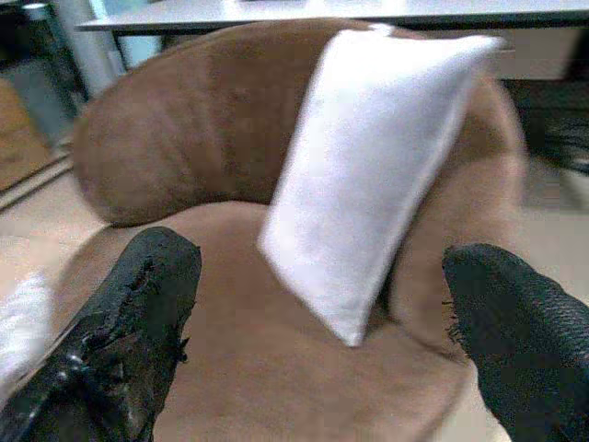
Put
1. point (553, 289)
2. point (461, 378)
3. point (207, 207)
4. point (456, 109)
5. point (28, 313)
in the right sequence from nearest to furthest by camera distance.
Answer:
point (553, 289), point (456, 109), point (461, 378), point (28, 313), point (207, 207)

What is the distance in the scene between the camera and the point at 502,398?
0.264 ft

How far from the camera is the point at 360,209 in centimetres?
49.1

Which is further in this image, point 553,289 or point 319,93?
point 319,93

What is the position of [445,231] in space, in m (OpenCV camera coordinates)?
(0.193, 0.018, 0.479)

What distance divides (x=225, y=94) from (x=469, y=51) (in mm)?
534

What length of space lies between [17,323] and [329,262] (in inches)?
22.41

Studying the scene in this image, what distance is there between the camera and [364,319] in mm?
539

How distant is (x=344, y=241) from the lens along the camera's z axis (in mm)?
510

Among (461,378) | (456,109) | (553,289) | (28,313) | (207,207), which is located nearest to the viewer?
(553,289)

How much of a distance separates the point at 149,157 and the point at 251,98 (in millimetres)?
258

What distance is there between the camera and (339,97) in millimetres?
502

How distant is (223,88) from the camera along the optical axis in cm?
80.9

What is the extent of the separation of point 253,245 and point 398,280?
30.3 centimetres

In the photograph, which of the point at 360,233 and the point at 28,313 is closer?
the point at 360,233

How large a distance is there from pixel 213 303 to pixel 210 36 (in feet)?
1.957

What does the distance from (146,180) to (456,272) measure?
823 millimetres

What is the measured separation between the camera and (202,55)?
821mm

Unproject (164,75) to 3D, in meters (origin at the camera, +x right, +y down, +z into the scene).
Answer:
(-0.285, -0.307, 0.811)

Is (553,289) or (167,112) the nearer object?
(553,289)

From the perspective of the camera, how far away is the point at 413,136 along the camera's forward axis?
0.448 metres

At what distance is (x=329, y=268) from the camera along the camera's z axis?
1.733ft

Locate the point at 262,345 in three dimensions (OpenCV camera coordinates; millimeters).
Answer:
(-48, 188, 549)
